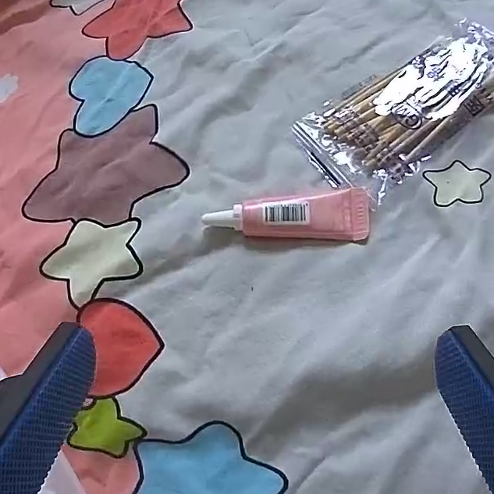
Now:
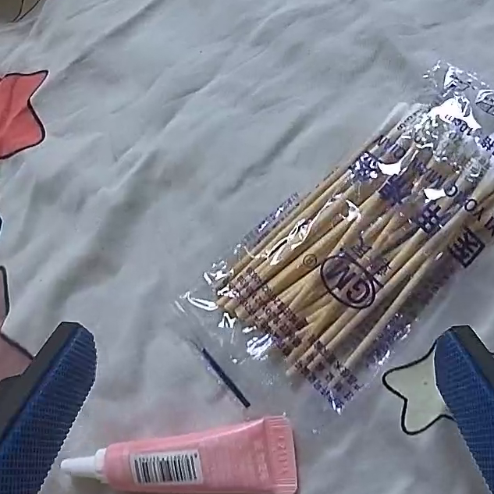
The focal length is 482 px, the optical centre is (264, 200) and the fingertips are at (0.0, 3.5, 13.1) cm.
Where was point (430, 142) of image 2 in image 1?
[457, 55]
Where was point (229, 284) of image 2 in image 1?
[331, 116]
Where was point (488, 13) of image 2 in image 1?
out of view
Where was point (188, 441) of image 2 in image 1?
[301, 198]
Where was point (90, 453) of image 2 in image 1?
[228, 209]
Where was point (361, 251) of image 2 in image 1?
[415, 103]
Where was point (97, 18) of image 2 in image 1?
out of view
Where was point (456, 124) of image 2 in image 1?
[473, 47]
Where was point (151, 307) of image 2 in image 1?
[275, 128]
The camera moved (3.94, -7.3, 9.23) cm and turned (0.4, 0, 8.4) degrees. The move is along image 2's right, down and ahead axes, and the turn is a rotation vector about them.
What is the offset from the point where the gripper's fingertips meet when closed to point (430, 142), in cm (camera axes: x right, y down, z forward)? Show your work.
In image 1: (457, 55)
Lens distortion: too large to triangulate
Estimated depth ~ 14.8 cm
Right of the camera ~ 5.4 cm
Down from the camera ~ -1.9 cm
From the fingertips = (right, down, depth) - fingertips = (5.4, -1.9, 14.8) - (0.0, 3.5, 13.1) = (5.4, -5.4, 1.7) cm
Would the fingertips close on that exact spot? no
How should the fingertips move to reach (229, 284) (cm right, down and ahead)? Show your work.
In image 1: (331, 116)
Lens distortion: small
Corrected for the turn = (331, 116) rotated by (-0.4, 0, -8.4) degrees = (318, 111)
Shift in y = 111 - 284 = -173 px
Pixels from centre = 111 - 200 = -89 px
Depth = (focal length * move down - pixels from centre * move ahead) / shift = (482 * (-7.3) - (-89) * 9.23) / (-173) = (-3518.6 - (-821.47)) / (-173) = -2697.13 / (-173) = 15.6 cm
Right of the camera = (x - centre x) * depth / focal length = (229 - 264) * 15.6 / 482 = -1.1 cm
Down from the camera = (y - centre y) * depth / focal length = (284 - 200) * 15.6 / 482 = 2.7 cm
From the fingertips = (right, down, depth) - fingertips = (-1.1, 2.7, 15.6) - (0.0, 3.5, 13.1) = (-1.1, -0.8, 2.5) cm
Would the fingertips close on that exact spot? no
